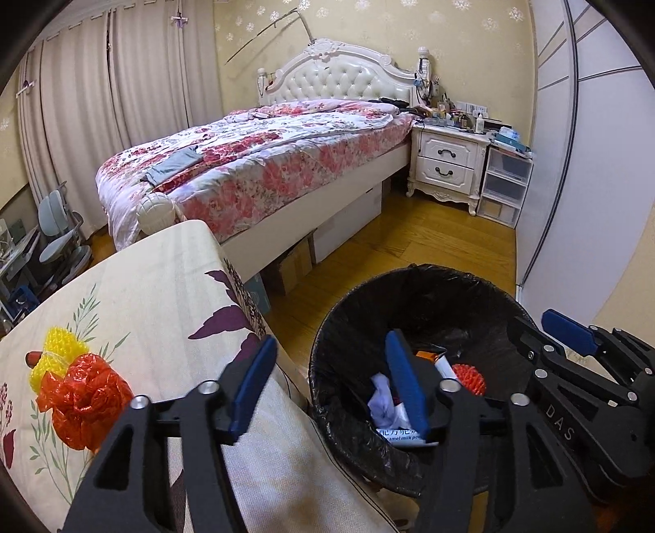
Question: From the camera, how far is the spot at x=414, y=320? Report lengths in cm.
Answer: I'd estimate 34.4 cm.

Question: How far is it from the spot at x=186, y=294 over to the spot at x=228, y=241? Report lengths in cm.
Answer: About 50.9 cm.

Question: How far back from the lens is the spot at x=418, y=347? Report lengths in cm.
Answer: Approximately 34.3 cm.

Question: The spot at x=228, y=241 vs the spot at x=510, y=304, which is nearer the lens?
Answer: The spot at x=510, y=304 is closest.

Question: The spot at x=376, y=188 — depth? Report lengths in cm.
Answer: It's about 139.5 cm away.

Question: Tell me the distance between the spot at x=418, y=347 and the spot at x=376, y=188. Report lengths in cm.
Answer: I get 122.9 cm.

